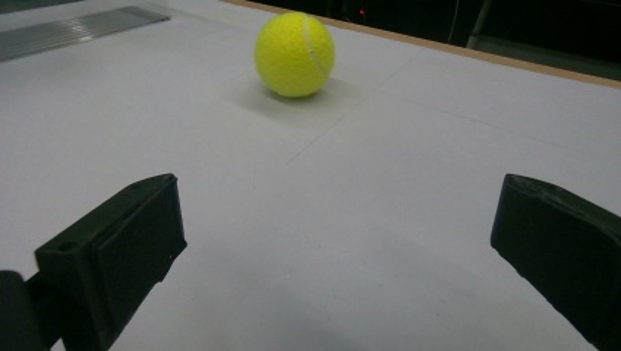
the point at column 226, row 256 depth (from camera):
152 millimeters
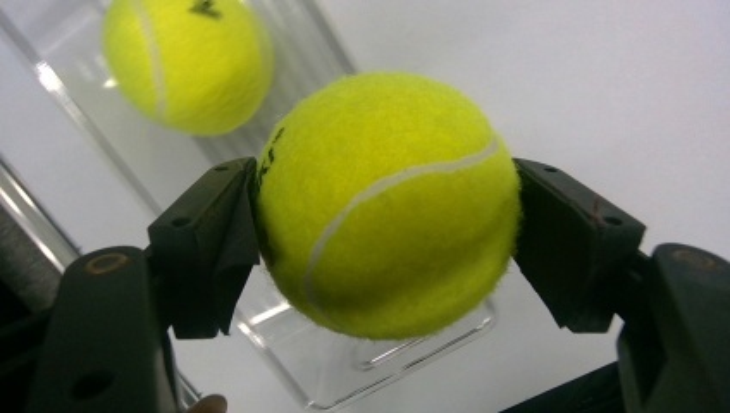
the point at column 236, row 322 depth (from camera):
241 millimeters
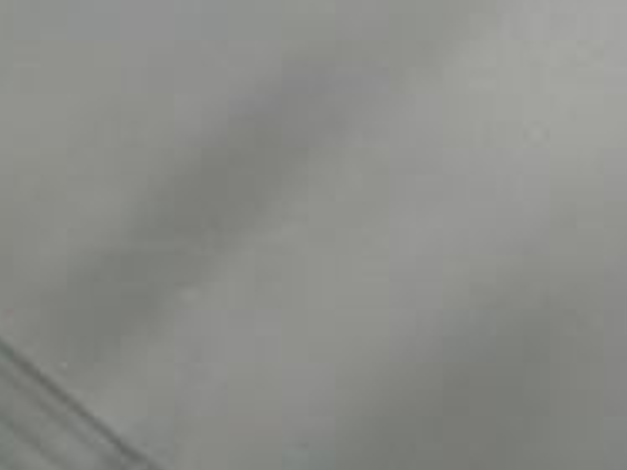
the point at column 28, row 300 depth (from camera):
194 millimeters
